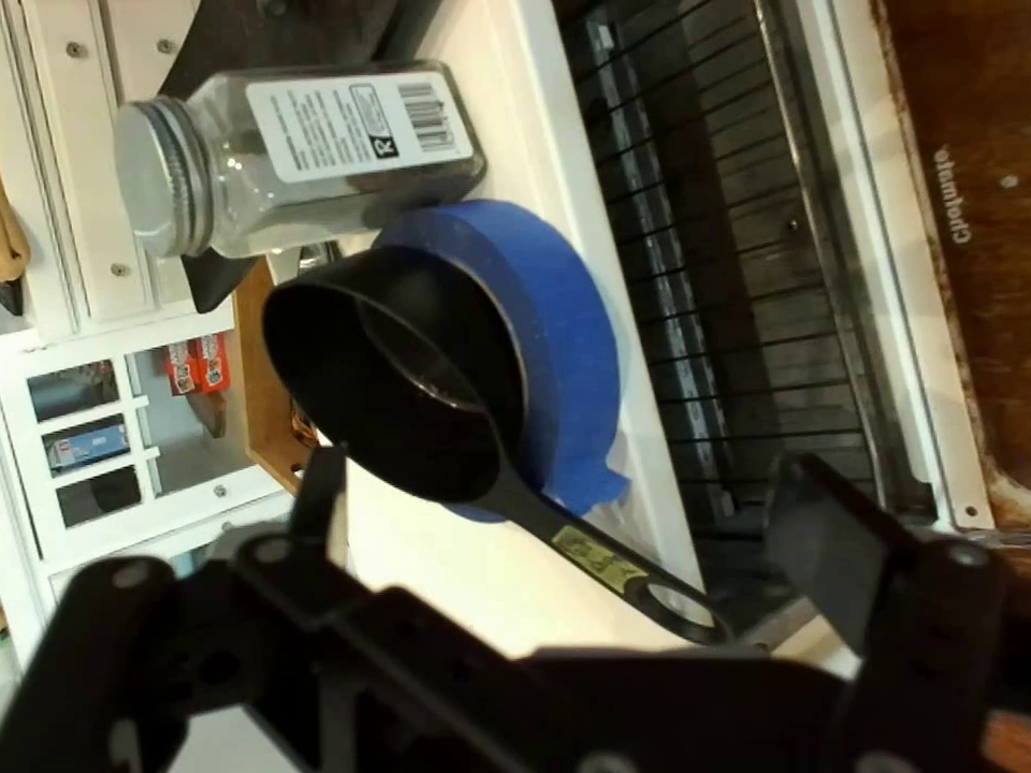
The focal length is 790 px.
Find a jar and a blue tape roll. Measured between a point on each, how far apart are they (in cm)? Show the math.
Jar: at (278, 162), depth ≈ 21.6 cm
Blue tape roll: at (483, 234), depth ≈ 23.3 cm
Offset across the image ≈ 6.0 cm
Depth offset = 23.3 - 21.6 = 1.7 cm
Total distance = √(offset across the image² + depth offset²) = √(6.0² + 1.7²) = 6.2 cm
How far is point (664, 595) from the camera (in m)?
0.243
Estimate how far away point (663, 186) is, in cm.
37.3
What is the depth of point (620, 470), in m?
0.240
